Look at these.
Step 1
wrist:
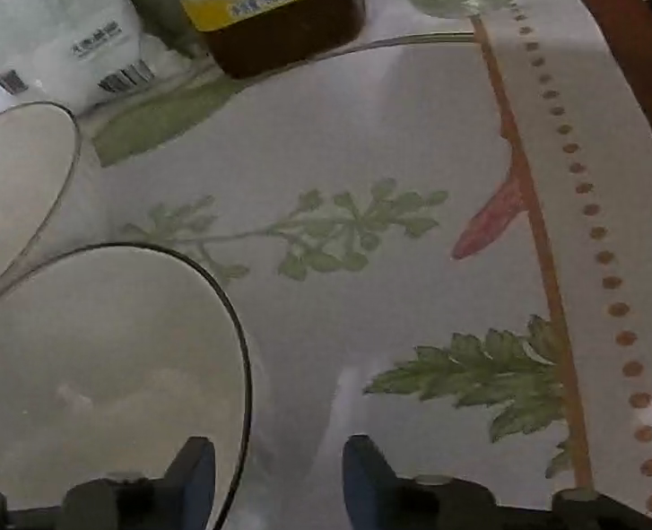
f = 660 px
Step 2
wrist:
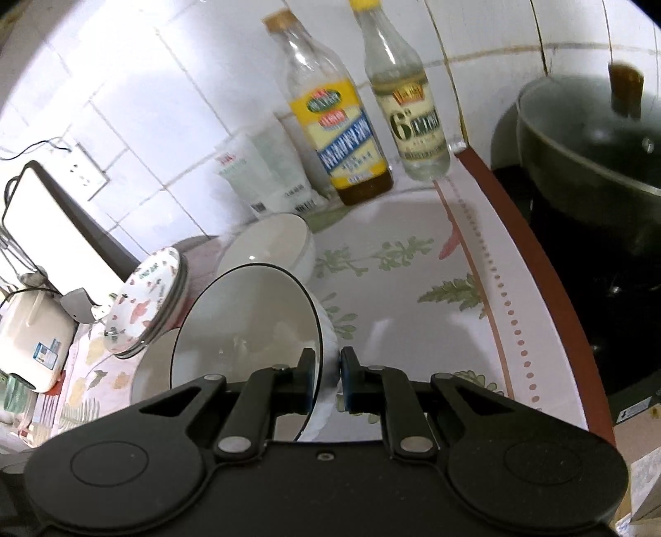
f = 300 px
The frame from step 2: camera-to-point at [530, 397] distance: 181 millimeters
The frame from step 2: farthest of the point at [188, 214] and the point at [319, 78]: the point at [188, 214]
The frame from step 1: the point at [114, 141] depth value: 326 millimeters
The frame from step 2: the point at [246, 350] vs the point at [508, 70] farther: the point at [508, 70]
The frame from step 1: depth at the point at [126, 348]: 186 millimeters
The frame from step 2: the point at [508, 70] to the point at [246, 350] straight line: 451 millimeters
